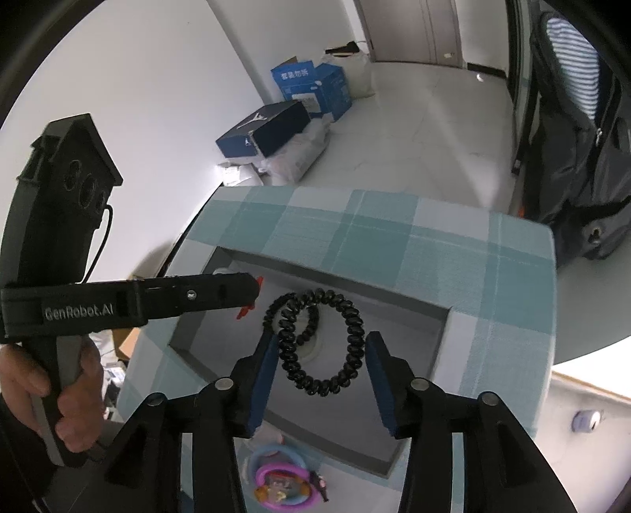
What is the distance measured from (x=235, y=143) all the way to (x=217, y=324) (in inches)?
35.22

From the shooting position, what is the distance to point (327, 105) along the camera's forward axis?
1023mm

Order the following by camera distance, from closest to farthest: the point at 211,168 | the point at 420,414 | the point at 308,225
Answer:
the point at 420,414, the point at 308,225, the point at 211,168

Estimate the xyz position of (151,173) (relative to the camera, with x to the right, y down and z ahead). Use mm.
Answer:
(-661, -387, 711)

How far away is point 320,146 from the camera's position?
951mm

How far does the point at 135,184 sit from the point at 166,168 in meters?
0.148

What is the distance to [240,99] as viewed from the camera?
2.916 feet

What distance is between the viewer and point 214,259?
0.189 metres

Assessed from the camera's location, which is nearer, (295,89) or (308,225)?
(308,225)

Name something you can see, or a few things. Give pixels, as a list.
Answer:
- black coil bracelet (340,354)

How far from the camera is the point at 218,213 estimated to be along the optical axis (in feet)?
1.015

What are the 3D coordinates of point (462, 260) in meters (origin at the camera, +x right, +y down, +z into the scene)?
(0.119, -0.011, 0.182)

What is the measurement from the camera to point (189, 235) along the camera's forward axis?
0.310m

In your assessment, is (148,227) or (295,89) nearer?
(148,227)

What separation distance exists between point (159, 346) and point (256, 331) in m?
0.148

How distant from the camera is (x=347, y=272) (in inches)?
8.34

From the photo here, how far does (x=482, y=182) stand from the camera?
2.293ft

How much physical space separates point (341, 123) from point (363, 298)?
48.37 inches
